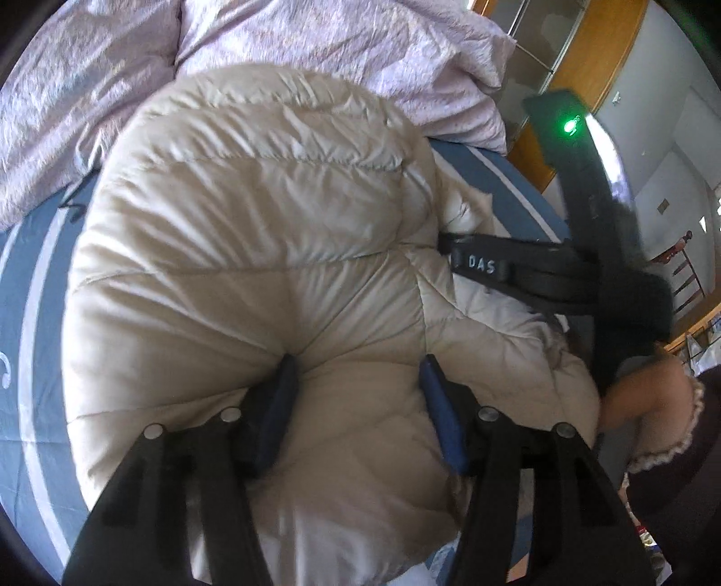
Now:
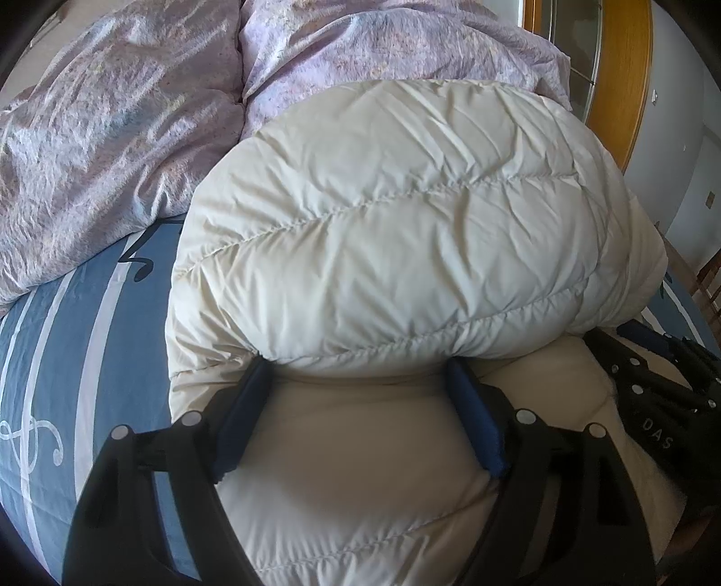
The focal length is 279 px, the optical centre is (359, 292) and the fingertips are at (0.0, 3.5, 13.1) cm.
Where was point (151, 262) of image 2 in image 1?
[84, 206]
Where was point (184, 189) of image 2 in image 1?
[116, 143]
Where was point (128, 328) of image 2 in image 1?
[63, 262]
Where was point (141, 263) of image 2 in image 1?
[77, 207]
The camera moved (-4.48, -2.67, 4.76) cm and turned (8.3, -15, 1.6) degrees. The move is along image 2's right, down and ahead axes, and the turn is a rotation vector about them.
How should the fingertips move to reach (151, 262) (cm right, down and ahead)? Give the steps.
Same point in image 1: (84, 206)
Lens distortion: too large to triangulate
Depth by eye ≈ 21.8 cm
Right of the camera ≈ -20.7 cm
Down from the camera ≈ -3.0 cm
Offset = (right, down, depth) − fingertips = (-20.7, -3.0, 21.8) − (0.0, 3.5, 13.1) = (-20.7, -6.5, 8.7) cm
Between the fingers? no
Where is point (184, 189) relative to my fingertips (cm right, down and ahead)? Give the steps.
Same point in image 1: (116, 143)
Lens distortion: too large to triangulate
Depth by eye ≈ 24.3 cm
Right of the camera ≈ -18.9 cm
Down from the camera ≈ -11.1 cm
Offset = (right, down, depth) − fingertips = (-18.9, -11.1, 24.3) − (0.0, 3.5, 13.1) = (-18.9, -14.6, 11.2) cm
Between the fingers? no
